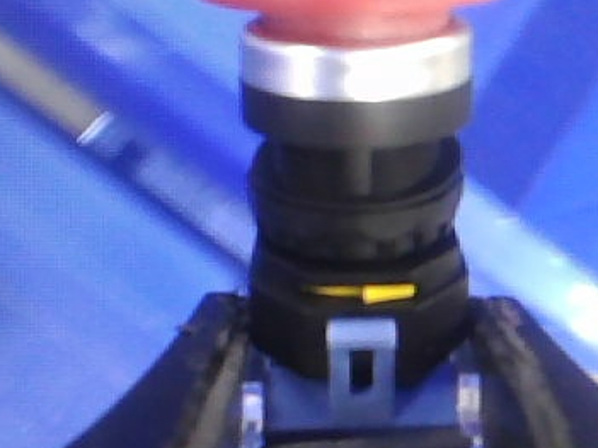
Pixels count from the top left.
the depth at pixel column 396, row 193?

10.2 centimeters

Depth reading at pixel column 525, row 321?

10.9 centimeters

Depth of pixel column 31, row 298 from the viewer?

31.3 centimeters

